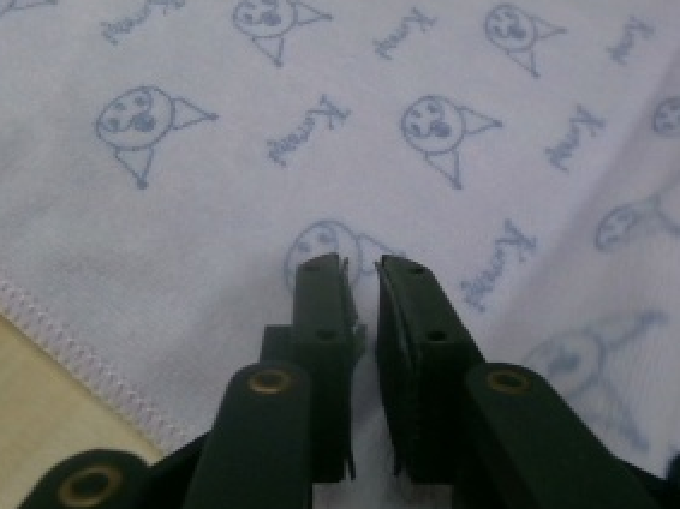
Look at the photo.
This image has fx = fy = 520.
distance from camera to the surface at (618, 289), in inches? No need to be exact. 5 in, roughly.
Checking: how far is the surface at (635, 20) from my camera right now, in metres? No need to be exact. Approximately 0.20 m.
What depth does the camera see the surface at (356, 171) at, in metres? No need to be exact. It's 0.15 m away.
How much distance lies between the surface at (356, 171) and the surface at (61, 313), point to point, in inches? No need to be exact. It comes to 3 in.
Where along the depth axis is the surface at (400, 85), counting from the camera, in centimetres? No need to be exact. About 17 cm.
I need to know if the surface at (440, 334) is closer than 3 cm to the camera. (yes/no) no
